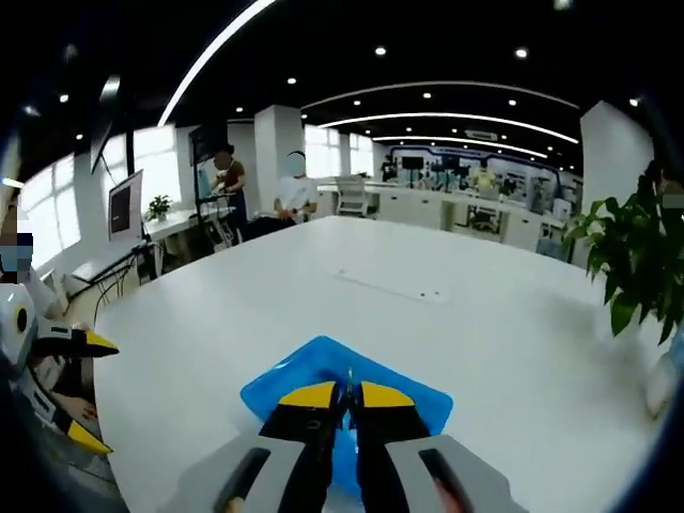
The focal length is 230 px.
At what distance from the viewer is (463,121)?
11.081 feet

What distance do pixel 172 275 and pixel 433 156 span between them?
599.2cm

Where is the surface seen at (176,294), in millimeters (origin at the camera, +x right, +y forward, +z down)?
(-427, 457, 58)

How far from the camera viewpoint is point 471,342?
31.0cm

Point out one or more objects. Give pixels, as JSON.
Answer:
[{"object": "tweezers", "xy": [350, 382]}]

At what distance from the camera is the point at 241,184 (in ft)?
7.064

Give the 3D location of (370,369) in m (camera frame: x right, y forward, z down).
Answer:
(0.027, 0.225, 0.104)

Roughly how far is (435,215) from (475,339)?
87.68 inches

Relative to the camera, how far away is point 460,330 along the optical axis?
34.0 cm

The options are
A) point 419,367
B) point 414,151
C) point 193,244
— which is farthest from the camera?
point 414,151

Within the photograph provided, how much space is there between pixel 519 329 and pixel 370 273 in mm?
364

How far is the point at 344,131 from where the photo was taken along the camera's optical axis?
17.020 ft

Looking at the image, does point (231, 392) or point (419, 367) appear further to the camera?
point (419, 367)

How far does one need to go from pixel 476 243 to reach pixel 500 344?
573 millimetres

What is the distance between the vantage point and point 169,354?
0.277 meters

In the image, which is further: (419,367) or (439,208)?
(439,208)

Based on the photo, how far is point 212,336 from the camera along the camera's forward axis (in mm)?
334

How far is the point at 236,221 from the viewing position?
86.73 inches
